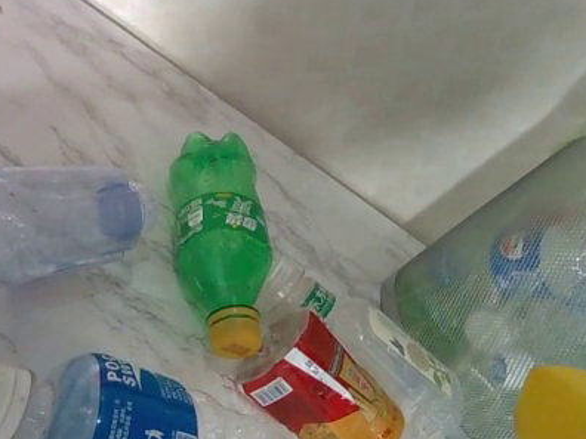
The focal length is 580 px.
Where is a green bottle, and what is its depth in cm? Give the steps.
Position in the image: (219, 238)
Opposite edges: (174, 249), (269, 241)
Apparent size = √((269 − 174)² + (249 − 241)²) = 95 px
Actual size ≈ 5.9 cm
Distance = focal length × actual size / apparent size = 580 × 5.9 / 95 = 36.0 cm
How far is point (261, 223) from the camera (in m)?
0.370
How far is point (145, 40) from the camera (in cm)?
54.9
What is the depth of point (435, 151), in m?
0.652
